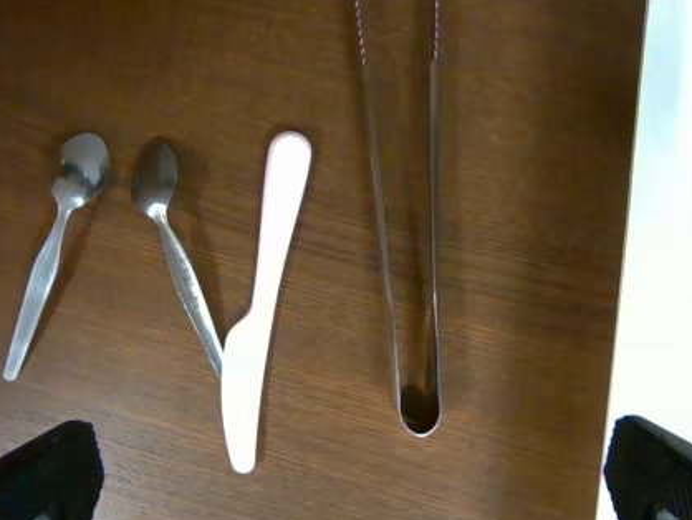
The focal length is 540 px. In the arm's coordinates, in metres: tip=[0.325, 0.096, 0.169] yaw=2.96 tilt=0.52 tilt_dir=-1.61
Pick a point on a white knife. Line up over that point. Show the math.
White knife: pixel (247, 341)
Spot straight below the gripper: (385, 345)
Error right in the image ≈ -0.071 m
Error up in the image ≈ 0.001 m
Image right, in the arm's axes = (cos(yaw), sin(yaw)) = (cos(2.96), sin(2.96)) = (-0.984, 0.181)
Image up, in the arm's axes = (-sin(yaw), cos(yaw)) = (-0.181, -0.984)
Move = error right × image right + error up × image up = -0.071 × (-0.984, 0.181) + 0.001 × (-0.181, -0.984) = (0.070, -0.014) m
Goal = tip + move = (0.325, 0.096) + (0.070, -0.014) = (0.395, 0.082) m
Distance to move = √(0.070² + (-0.014)²) = 0.071 m
Lined up before the move (within 0.02 m)? 0.071 ≥ 0.02, so no
